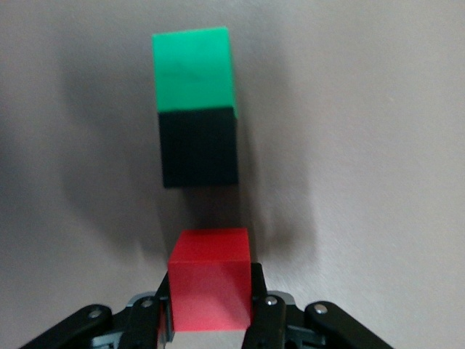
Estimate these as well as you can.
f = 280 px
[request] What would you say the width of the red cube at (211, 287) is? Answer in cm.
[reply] 3.5 centimetres.
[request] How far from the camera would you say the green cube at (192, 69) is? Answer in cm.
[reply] 12.5 centimetres.
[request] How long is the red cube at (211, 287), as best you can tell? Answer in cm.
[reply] 5.0 centimetres.
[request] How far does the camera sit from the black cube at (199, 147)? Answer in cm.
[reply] 12.6 centimetres.
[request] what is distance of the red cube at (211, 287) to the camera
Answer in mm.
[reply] 120 millimetres.
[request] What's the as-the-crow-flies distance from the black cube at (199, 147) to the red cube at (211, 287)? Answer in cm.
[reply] 6.1 centimetres.
